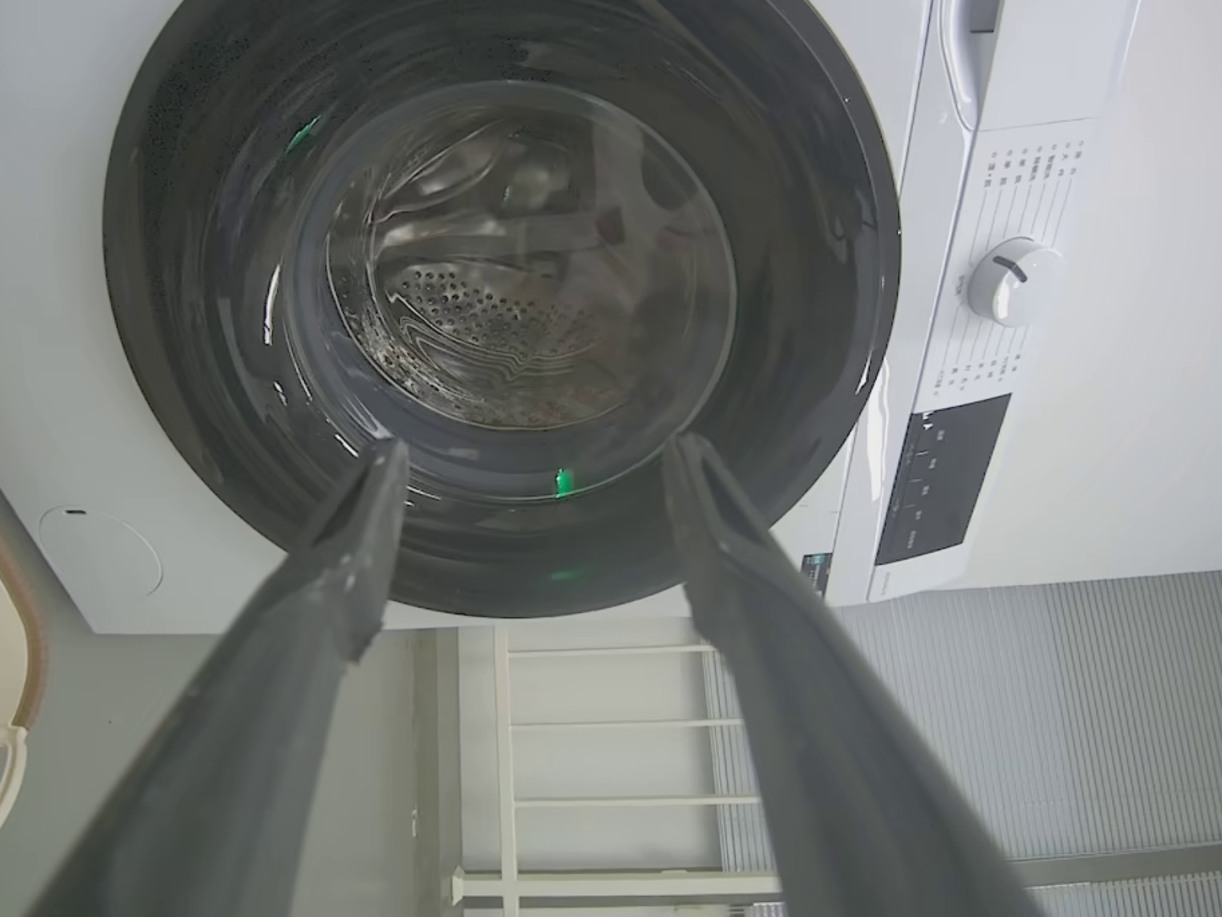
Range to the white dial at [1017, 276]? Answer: Close to 41.9 cm.
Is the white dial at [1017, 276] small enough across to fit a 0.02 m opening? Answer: no
